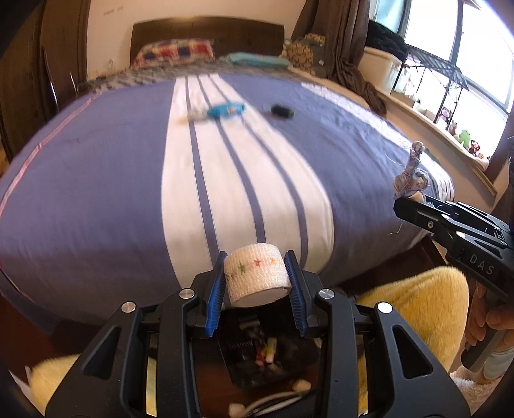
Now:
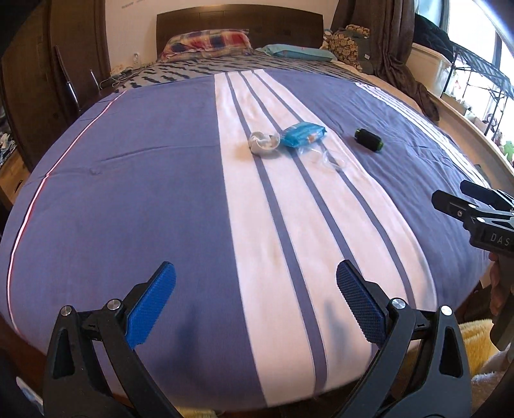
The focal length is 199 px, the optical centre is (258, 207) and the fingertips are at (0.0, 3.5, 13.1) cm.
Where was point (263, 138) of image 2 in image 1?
[197, 112]
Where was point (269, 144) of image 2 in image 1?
[200, 115]
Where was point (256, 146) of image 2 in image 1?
[191, 117]
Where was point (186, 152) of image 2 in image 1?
[144, 125]
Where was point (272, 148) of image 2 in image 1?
[202, 117]
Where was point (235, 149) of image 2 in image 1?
[178, 121]
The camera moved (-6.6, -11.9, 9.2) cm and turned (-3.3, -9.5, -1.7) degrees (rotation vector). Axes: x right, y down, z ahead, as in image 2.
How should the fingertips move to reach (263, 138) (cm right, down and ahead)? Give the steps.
In image 1: (197, 112)
Lens distortion: too large to triangulate
Estimated depth: about 26.7 cm
Right of the camera: about 0.8 cm
Down from the camera: about -9.7 cm
From the fingertips = (right, down, depth) - fingertips = (0.8, -9.7, 26.7) - (0.0, 3.5, 13.1) = (0.8, -13.2, 13.6) cm
Between the fingers? no
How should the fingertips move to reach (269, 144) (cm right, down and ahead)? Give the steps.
In image 1: (200, 115)
Lens distortion: too large to triangulate
Estimated depth: about 25.9 cm
Right of the camera: about 1.5 cm
Down from the camera: about -8.5 cm
From the fingertips = (right, down, depth) - fingertips = (1.5, -8.5, 25.9) - (0.0, 3.5, 13.1) = (1.5, -12.0, 12.8) cm
Between the fingers? no
